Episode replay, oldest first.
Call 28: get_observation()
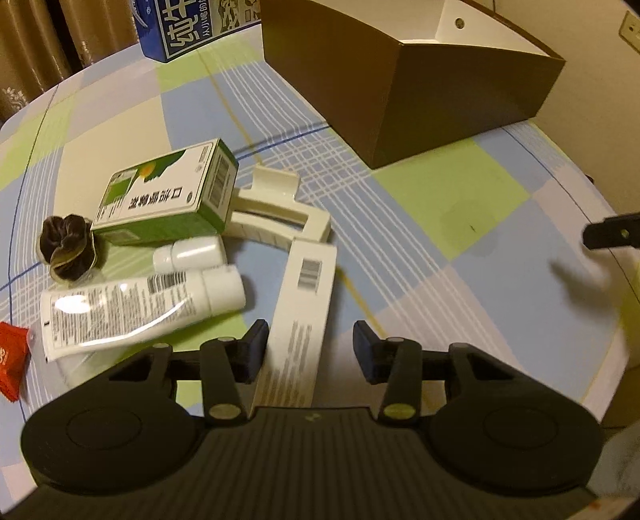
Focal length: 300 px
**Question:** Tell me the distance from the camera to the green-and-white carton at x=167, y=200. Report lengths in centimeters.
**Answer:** 16.2 cm

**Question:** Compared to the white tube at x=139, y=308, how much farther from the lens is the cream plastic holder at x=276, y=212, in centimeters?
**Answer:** 4.7 cm

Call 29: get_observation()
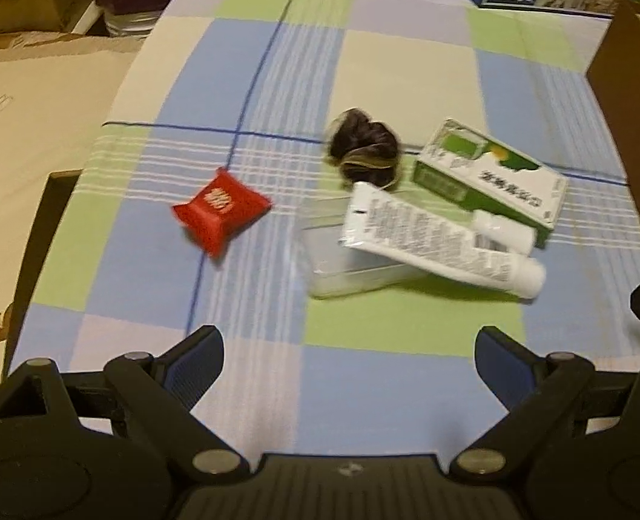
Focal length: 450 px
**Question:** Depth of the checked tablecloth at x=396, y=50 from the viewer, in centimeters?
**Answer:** 42.6 cm

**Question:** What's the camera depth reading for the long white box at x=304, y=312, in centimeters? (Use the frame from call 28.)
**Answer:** 14.6 cm

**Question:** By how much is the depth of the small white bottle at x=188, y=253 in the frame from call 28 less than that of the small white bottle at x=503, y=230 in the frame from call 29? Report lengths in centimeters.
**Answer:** 12.0 cm

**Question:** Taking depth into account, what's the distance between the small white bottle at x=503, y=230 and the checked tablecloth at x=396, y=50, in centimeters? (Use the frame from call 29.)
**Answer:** 24.0 cm

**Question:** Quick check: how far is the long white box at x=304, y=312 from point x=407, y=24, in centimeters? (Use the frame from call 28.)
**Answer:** 49.6 cm

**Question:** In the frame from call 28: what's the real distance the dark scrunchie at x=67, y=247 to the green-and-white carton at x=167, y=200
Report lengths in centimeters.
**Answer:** 10.2 cm

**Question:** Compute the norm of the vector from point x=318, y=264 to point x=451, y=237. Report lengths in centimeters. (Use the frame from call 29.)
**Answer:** 8.9 cm

